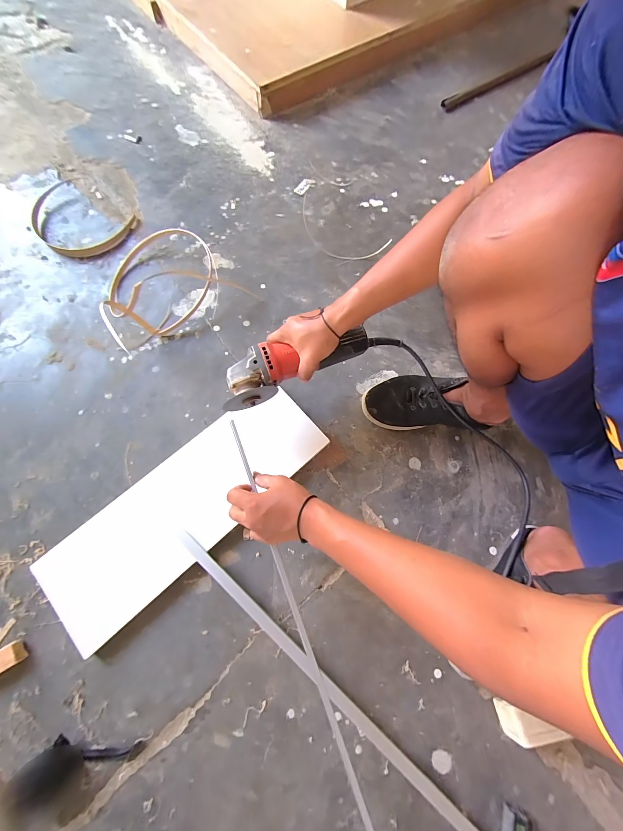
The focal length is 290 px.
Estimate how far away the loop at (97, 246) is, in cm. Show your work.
Edges: (35, 202), (118, 246)
Actual span ≈ 22.0 cm
Apparent span = sqrt((118 - 35)^2 + (246 - 202)^2) = 94 px
Depth = focal length * actual span / apparent span = 290 * 22.0 / 94 = 67.9 cm
